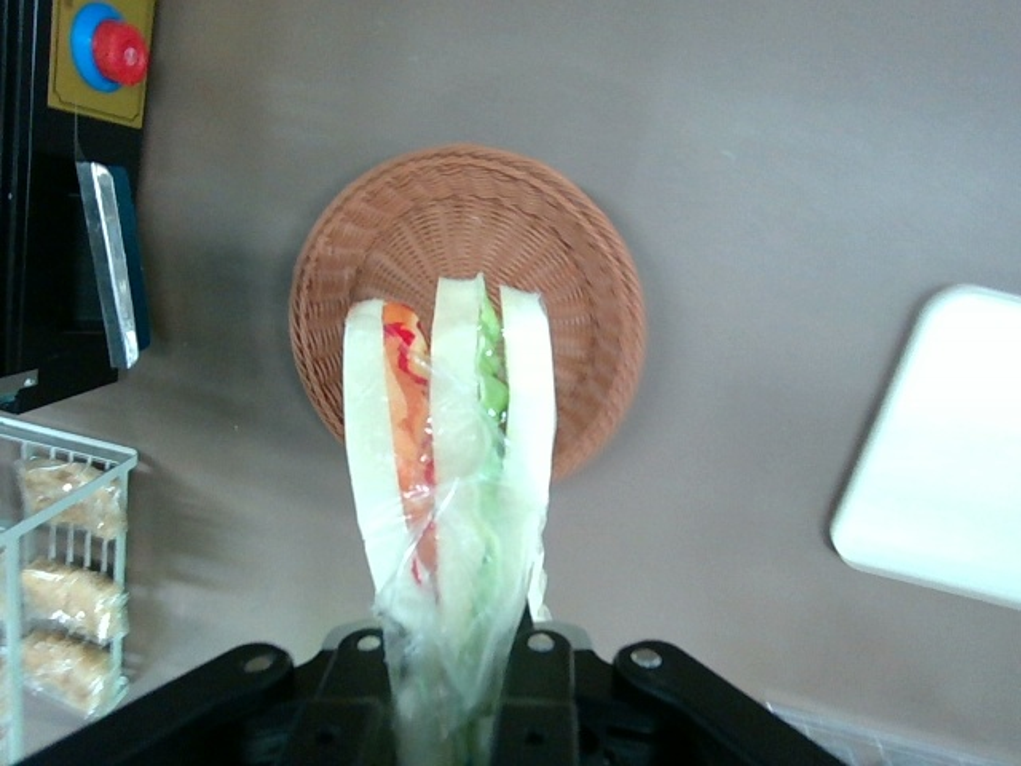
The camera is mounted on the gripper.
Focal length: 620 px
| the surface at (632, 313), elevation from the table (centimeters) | 5 |
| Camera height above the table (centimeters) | 55 |
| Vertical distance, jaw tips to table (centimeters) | 41 |
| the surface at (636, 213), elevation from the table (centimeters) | 0 |
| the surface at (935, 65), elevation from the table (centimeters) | 0 |
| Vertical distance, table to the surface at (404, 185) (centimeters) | 3 |
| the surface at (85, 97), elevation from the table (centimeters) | 8 |
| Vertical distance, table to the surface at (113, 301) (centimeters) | 11 |
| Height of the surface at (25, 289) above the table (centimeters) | 13 |
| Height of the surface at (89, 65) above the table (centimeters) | 8 |
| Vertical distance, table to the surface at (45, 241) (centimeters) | 12 |
